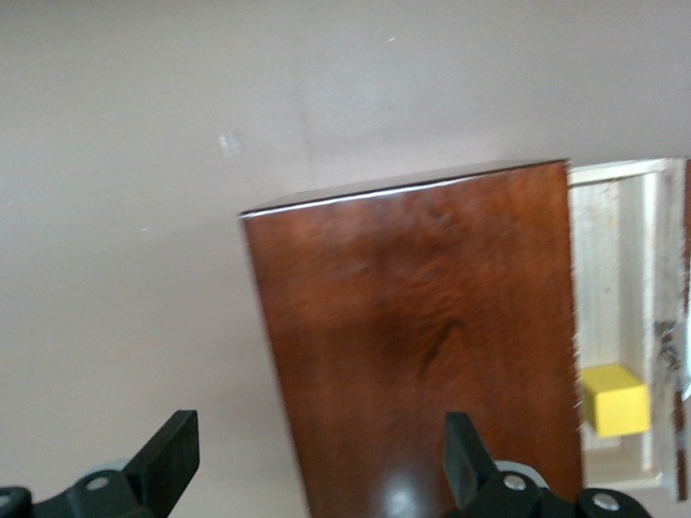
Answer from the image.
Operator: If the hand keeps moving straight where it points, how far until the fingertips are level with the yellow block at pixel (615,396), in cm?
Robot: Roughly 25.9 cm.
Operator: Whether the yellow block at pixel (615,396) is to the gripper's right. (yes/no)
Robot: yes
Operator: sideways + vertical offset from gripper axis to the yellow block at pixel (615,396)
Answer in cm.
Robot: Right 28.7 cm, down 9.9 cm.
